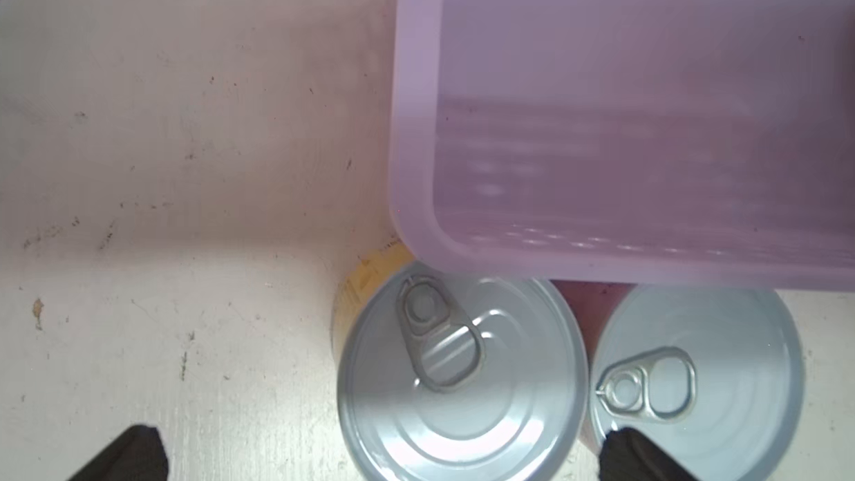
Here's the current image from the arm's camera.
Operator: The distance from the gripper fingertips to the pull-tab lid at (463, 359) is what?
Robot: about 51 mm
